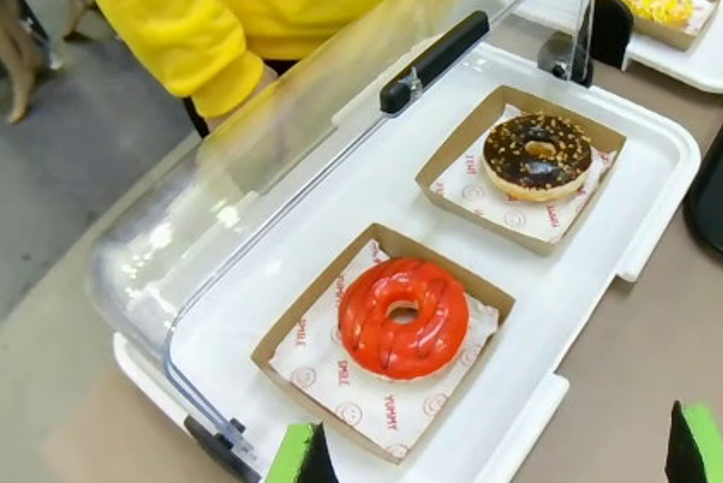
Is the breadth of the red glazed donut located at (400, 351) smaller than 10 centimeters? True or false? true
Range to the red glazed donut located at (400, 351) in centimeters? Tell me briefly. It's roughly 40.5 centimeters from the lens.
